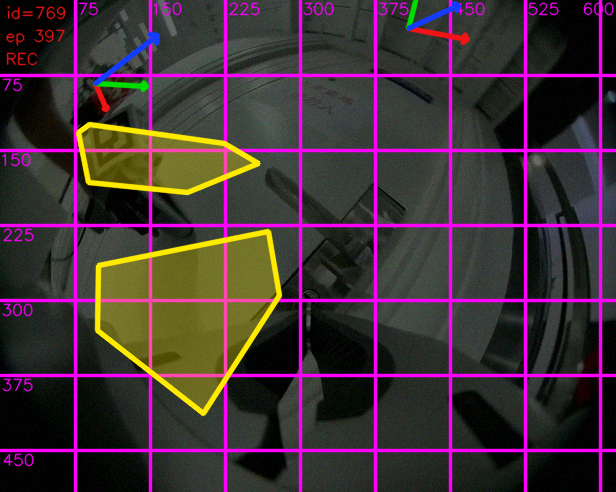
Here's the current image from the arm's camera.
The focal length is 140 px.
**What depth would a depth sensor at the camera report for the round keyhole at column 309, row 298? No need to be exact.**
Approximately 17 centimeters.

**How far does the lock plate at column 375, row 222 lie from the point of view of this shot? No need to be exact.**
Approximately 20 centimeters.

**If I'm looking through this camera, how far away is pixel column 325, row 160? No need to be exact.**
Approximately 23 centimeters.

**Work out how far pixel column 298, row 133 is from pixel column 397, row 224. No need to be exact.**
Approximately 25 centimeters.

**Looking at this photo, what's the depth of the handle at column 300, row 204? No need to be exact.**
Approximately 14 centimeters.

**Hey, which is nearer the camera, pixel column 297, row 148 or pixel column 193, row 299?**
Pixel column 193, row 299.

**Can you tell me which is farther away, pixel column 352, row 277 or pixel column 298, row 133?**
Pixel column 298, row 133.

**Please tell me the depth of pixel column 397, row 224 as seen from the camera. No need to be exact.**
Approximately 20 centimeters.

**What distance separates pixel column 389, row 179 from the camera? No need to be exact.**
Approximately 23 centimeters.

